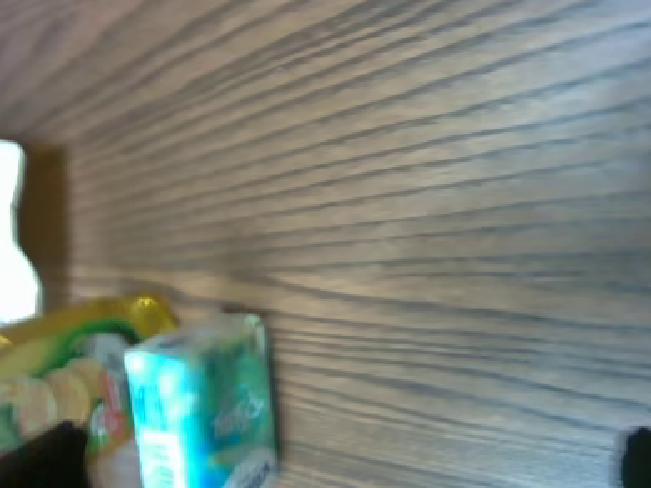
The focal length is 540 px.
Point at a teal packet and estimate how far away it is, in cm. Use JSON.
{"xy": [197, 370], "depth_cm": 18.6}
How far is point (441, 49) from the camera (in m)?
0.164
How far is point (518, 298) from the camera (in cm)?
16.8
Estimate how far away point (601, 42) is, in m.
0.143
